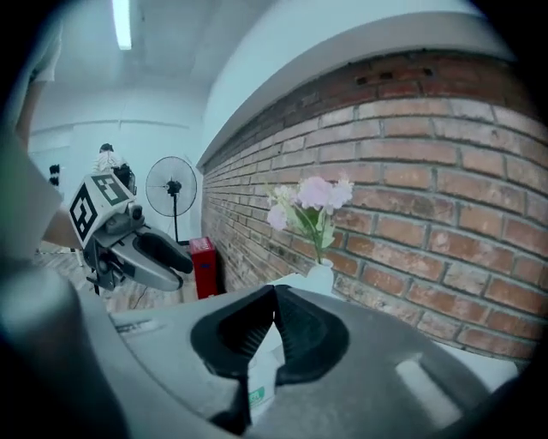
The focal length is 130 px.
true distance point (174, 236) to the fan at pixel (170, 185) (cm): 84
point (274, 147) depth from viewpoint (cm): 54
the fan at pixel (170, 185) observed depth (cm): 139
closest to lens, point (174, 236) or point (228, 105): point (228, 105)
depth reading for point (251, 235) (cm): 70
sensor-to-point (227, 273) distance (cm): 105
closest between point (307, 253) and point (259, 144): point (307, 253)
